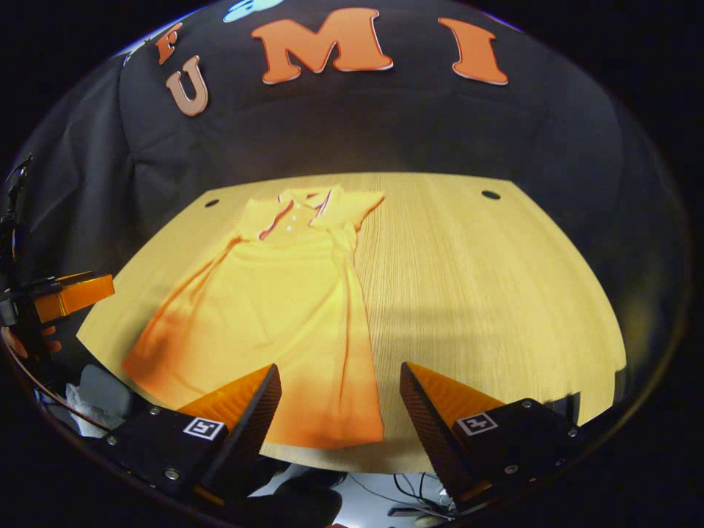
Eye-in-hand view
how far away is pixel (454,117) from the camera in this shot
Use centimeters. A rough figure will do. About 46cm
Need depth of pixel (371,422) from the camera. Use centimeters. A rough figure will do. About 17cm
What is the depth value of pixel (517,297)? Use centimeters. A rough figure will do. About 26cm
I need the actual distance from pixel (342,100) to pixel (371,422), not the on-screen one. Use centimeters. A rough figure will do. About 71cm
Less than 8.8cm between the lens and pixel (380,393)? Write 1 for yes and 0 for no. 0
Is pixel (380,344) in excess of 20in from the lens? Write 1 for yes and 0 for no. 0
